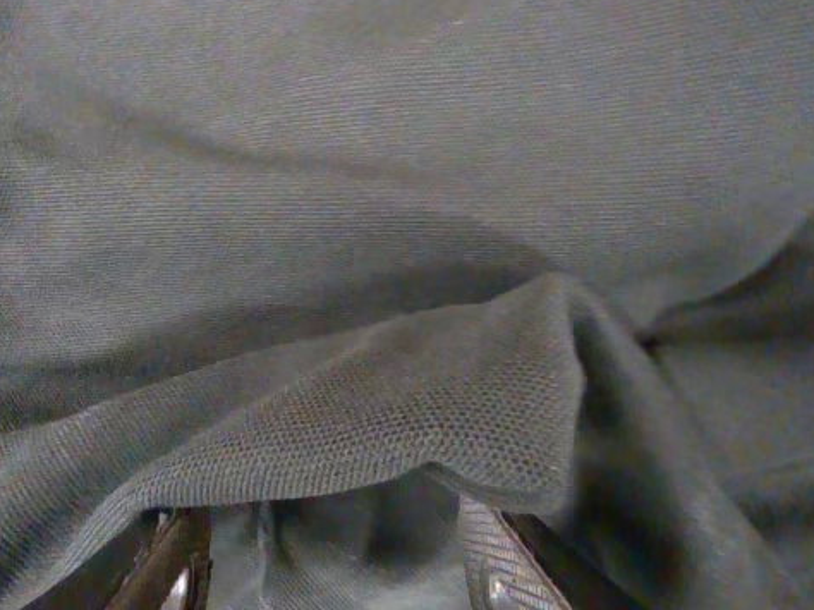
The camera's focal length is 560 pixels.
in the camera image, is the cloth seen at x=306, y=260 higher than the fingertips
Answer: yes
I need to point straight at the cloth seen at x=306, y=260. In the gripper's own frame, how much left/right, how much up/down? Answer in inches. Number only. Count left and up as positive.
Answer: +0.4, +1.1
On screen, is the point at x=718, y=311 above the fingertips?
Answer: yes
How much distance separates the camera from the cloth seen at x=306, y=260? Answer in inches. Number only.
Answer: 4.7
